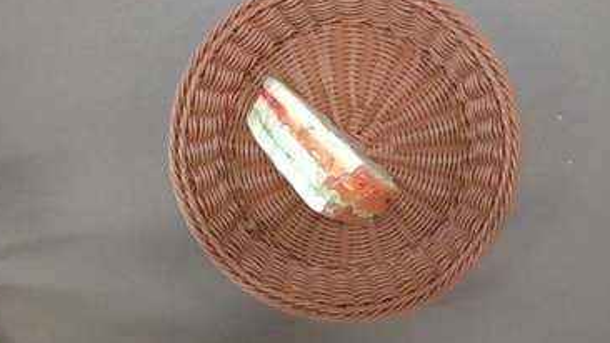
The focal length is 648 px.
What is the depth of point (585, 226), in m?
0.611
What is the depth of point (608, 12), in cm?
56.5
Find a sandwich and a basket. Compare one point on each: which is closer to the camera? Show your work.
Sandwich: pixel (318, 150), depth: about 48.8 cm
Basket: pixel (240, 222), depth: about 58.9 cm
Compare the depths: 48.8 < 58.9
Closer: sandwich
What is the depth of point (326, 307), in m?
0.570
